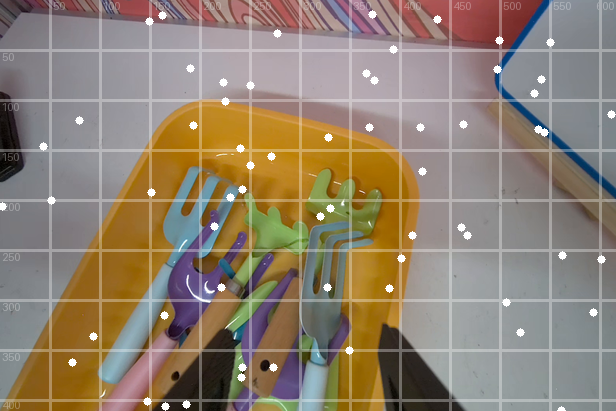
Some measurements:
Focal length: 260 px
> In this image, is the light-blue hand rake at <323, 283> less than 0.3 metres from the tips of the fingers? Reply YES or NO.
YES
